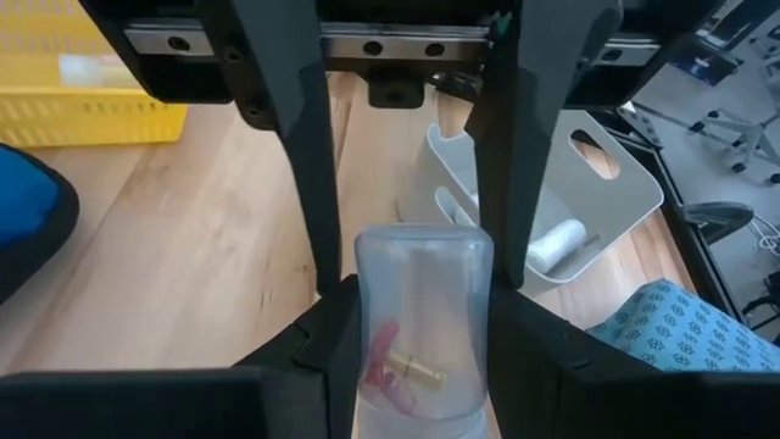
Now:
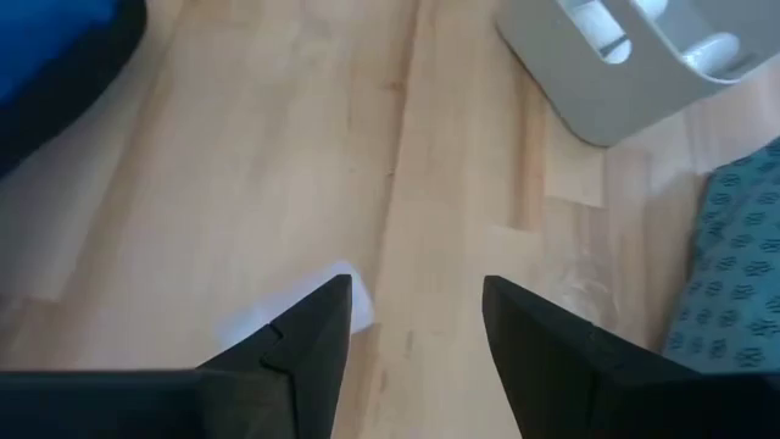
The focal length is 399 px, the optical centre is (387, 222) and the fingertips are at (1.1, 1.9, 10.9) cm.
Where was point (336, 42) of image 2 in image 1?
[256, 231]
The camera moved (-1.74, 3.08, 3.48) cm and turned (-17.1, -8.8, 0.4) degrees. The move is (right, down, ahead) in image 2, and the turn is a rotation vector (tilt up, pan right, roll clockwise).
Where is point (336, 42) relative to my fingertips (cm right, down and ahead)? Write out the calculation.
Same point in image 1: (256, 231)
Lens distortion: small
With the camera's turn undone = (256, 231) rotated by (17.1, 8.8, -0.4) degrees = (318, 112)
Shift in y = 112 - 42 = 70 px
Pixels from centre = 112 - 222 = -110 px
Depth = (focal length · move down - pixels from centre · move ahead) / shift = (399 · 3.08 - (-110) · 3.48) / 70 = (1228.92 - (-382.8)) / 70 = 1611.72 / 70 = 23.0 cm
Right of the camera = (x - centre x) · depth / focal length = (336 - 387) · 23.0 / 399 = -2.9 cm
Down from the camera = (y - centre y) · depth / focal length = (42 - 222) · 23.0 / 399 = -10.4 cm
Offset = (right, down, depth) - fingertips = (-2.9, -10.4, 23.0) - (1.1, 1.9, 10.9) = (-4.0, -12.3, 12.1) cm
Is that point where the fingertips would close? no
